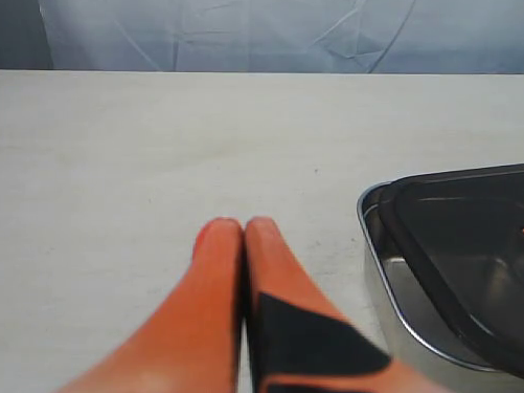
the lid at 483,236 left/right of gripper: Right.
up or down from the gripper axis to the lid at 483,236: Down.
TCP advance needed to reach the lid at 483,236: 23.2 centimetres.
